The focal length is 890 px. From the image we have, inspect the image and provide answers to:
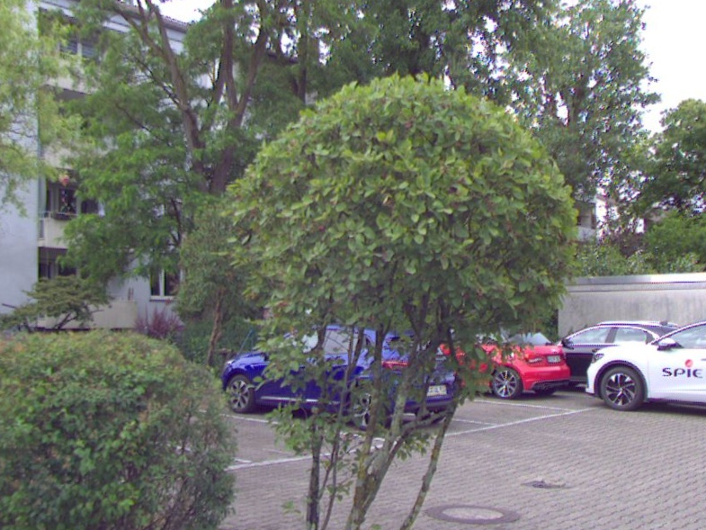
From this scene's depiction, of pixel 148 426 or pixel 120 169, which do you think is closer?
pixel 148 426

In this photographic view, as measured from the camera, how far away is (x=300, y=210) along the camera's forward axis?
13.2 feet

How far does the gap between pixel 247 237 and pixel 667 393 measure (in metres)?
12.1

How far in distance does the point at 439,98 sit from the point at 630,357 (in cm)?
1234

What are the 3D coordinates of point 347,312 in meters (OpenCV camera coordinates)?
(-0.03, 0.22, 4.28)

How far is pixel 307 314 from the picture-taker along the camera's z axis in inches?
173

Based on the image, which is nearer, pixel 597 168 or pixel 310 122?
pixel 310 122

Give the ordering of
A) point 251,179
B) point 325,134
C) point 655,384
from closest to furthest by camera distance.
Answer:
1. point 325,134
2. point 251,179
3. point 655,384

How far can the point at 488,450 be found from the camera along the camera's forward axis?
10.8 metres

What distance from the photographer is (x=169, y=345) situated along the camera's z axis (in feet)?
12.2

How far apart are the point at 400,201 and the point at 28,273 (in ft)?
96.2

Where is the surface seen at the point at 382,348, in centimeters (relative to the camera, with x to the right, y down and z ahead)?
(15, 44, 486)

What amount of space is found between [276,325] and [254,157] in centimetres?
94

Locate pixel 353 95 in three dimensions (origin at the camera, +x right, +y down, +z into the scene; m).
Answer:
(0.00, -0.74, 4.12)

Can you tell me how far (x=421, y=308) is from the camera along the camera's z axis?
434 cm

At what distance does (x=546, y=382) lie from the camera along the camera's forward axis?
16.8 m

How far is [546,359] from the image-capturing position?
55.6ft

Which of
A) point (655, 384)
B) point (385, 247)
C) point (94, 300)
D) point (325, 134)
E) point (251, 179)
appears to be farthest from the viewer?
point (94, 300)

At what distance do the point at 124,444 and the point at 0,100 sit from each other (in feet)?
13.4

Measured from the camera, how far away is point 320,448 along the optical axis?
10504mm

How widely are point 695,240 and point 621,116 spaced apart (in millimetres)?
10923

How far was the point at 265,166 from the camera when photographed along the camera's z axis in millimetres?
4329
